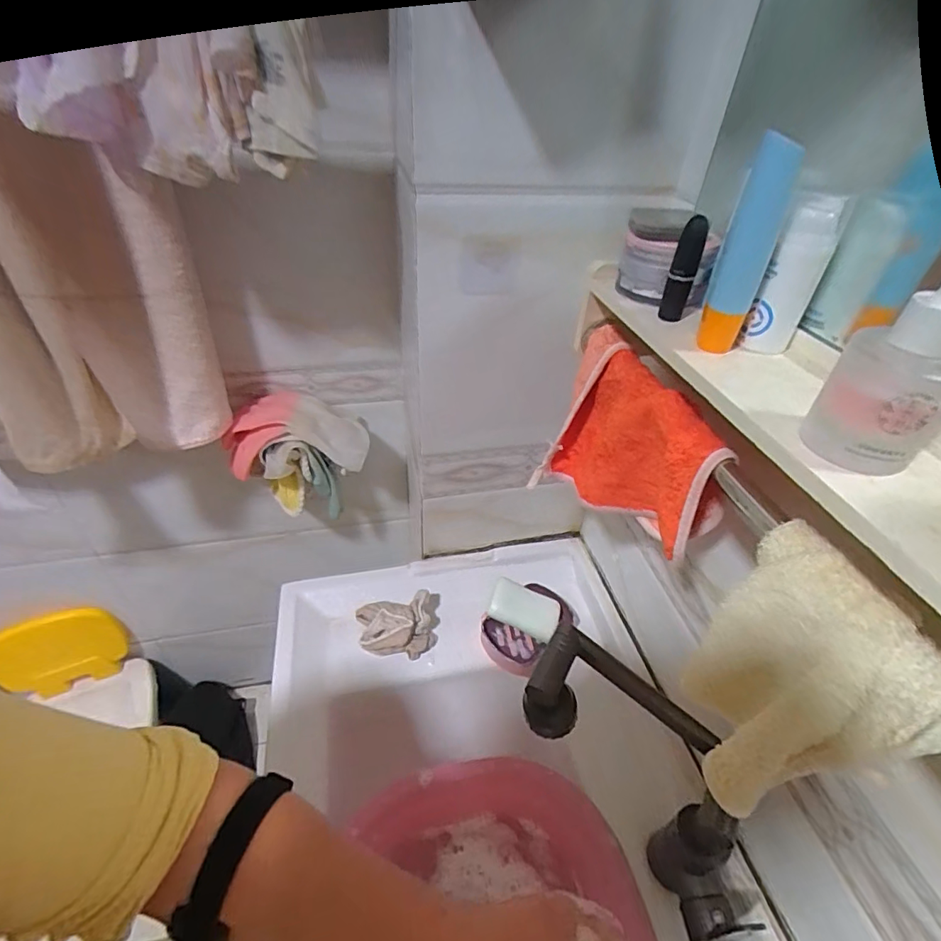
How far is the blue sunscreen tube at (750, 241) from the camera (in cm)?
32.1
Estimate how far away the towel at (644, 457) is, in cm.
45.6
